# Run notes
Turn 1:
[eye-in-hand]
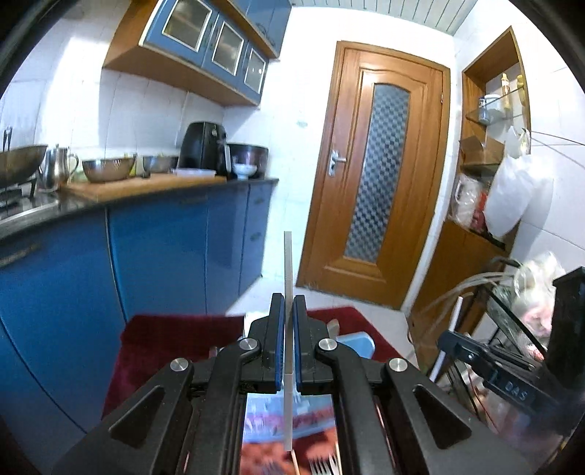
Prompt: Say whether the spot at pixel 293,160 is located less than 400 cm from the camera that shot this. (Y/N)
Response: Y

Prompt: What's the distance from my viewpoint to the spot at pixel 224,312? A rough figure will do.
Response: Around 126 cm

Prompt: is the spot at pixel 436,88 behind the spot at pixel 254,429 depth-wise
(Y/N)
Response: Y

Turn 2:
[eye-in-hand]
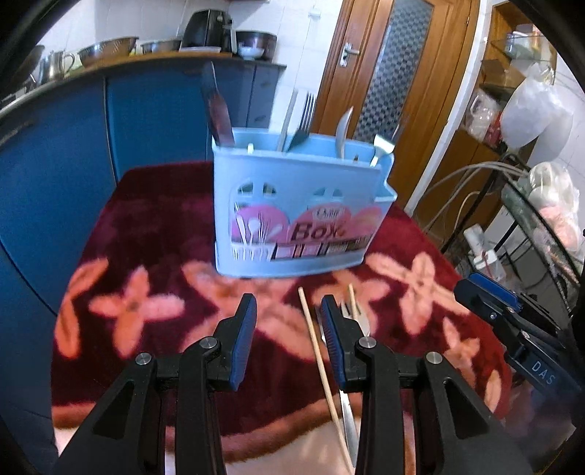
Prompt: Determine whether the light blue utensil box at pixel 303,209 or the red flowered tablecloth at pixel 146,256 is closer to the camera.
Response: The light blue utensil box

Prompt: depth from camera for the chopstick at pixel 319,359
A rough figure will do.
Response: Around 18 cm

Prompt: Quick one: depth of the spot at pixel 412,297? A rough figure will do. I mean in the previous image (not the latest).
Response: Around 151 cm

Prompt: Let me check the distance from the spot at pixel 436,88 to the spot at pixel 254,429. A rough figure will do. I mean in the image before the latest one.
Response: Around 192 cm

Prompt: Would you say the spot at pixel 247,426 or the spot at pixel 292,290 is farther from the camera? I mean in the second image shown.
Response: The spot at pixel 292,290

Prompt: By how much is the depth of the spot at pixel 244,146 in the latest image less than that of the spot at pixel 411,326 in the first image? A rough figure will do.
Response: 115 cm

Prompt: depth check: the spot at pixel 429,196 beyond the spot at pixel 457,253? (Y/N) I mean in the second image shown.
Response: Y

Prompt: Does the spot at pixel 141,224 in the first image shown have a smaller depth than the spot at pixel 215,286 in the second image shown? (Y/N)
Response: N

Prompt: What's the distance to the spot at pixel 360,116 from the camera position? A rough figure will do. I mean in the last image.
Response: Around 128 cm

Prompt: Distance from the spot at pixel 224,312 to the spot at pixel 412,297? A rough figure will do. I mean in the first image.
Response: Around 135 cm

